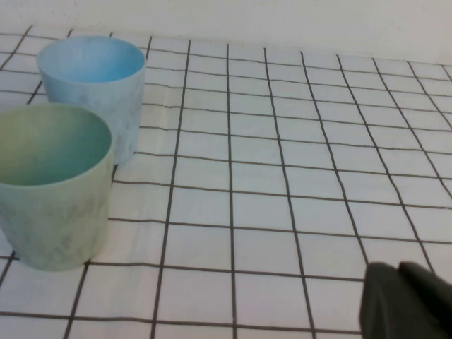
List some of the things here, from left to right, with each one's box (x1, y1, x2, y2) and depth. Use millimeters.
1. green cup: [0, 104, 114, 270], 285 mm
2. light blue cup: [37, 36, 146, 164], 356 mm

